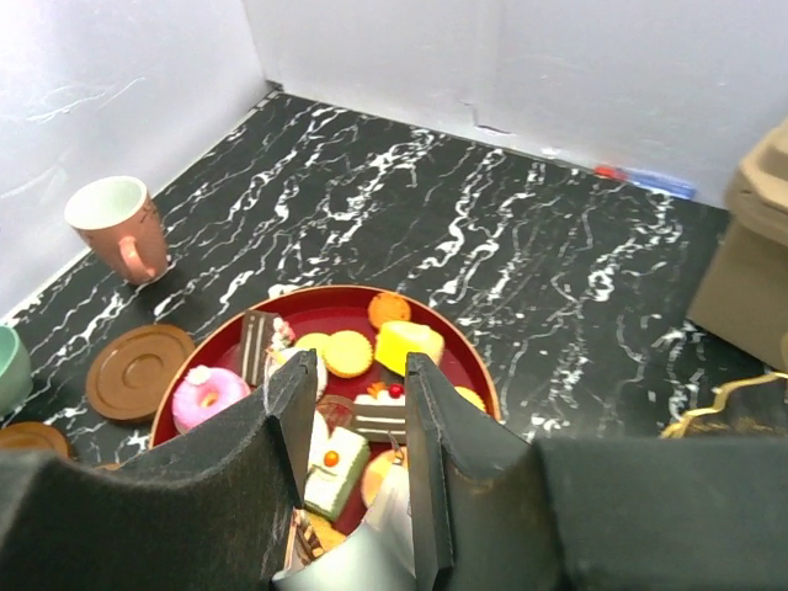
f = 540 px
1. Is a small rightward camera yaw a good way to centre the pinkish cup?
no
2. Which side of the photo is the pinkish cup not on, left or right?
right
